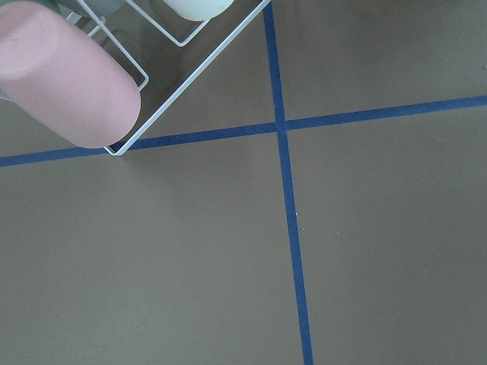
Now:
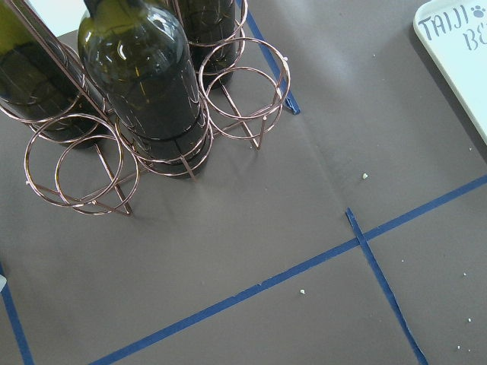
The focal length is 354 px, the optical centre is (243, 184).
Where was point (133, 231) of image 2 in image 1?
out of view
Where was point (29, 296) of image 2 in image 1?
[292, 23]
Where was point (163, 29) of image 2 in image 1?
out of view
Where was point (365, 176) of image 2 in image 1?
out of view
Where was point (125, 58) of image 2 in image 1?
out of view
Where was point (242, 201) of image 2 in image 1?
out of view
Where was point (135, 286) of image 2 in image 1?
[409, 47]
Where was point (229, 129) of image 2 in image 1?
out of view
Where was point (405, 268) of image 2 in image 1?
out of view
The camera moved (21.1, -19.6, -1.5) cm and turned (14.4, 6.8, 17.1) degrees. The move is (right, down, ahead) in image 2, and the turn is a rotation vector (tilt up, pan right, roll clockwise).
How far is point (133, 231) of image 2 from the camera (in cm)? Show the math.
Same point in image 1: out of view, so can't triangulate
Depth by eye: about 41.8 cm
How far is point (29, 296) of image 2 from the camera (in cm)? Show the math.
Same point in image 1: (292, 23)
Lens distortion: small
With the camera's turn undone = (292, 23) rotated by (-14.4, -6.8, -17.1) degrees = (215, 120)
Disparity in x = 215 - 29 = 186 px
Pixels from centre = 215 - 243 = -28 px
Depth = (focal length * move right - pixels from centre * move ahead) / disparity = (354 * 21.1 - (-28) * (-1.5)) / 186 = (7469.4 - 42) / 186 = 7427.4 / 186 = 39.9 cm
